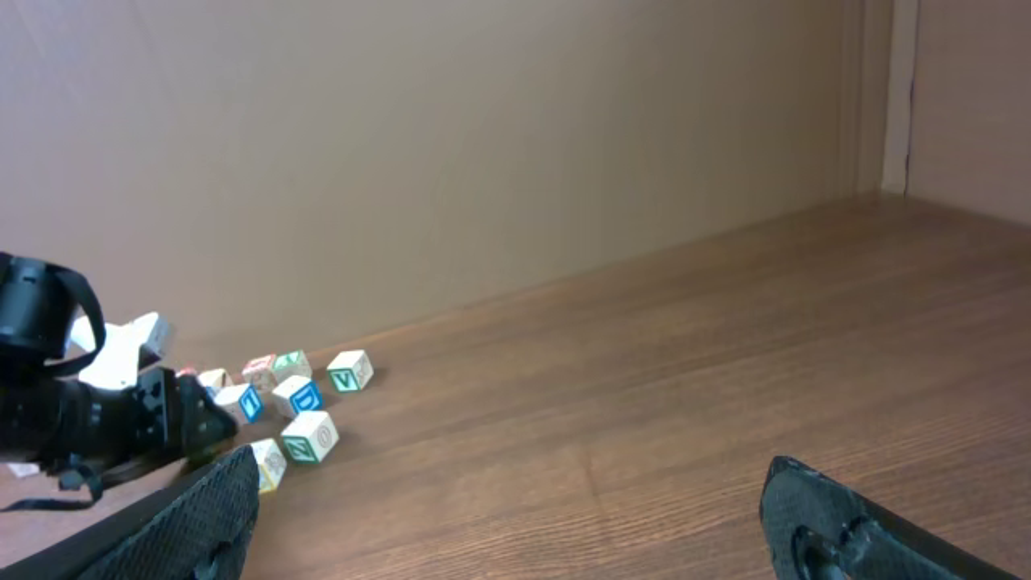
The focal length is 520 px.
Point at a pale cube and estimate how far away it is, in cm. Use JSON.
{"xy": [269, 453], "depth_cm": 41.5}
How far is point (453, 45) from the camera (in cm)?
53.8
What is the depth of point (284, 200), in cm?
57.3
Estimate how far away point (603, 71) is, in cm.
56.6
